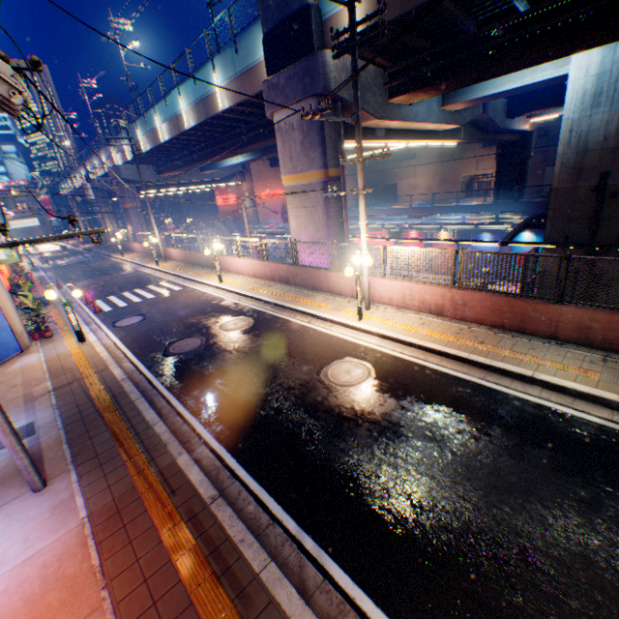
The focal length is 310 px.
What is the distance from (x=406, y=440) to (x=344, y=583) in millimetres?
2618

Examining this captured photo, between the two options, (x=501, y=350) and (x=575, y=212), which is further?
(x=575, y=212)

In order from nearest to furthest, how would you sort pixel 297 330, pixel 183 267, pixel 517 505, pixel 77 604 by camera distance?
pixel 77 604, pixel 517 505, pixel 297 330, pixel 183 267

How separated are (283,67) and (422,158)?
148ft

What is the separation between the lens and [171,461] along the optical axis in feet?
19.0

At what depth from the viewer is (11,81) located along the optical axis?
416 cm

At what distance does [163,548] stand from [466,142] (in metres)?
31.0

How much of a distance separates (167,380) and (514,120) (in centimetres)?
3317

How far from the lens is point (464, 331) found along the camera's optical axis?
9133 millimetres

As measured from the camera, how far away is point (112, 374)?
362 inches

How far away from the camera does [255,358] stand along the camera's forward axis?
952 centimetres

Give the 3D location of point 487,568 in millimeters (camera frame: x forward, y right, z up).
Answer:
(3871, 2232, -3236)

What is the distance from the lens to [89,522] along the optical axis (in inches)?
191

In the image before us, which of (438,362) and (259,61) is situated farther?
(259,61)

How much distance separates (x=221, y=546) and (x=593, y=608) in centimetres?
444

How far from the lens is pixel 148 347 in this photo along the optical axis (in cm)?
1118

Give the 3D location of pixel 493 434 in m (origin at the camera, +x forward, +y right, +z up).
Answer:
(5.77, 3.44, -2.34)

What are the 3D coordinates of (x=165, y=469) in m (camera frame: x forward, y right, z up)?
(5.65, -2.62, -2.92)

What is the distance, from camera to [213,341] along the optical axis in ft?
36.1

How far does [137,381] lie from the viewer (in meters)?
9.03

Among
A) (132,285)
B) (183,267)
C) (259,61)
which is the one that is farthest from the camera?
(183,267)

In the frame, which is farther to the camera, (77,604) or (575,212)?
(575,212)

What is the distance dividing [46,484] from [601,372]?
11283 millimetres
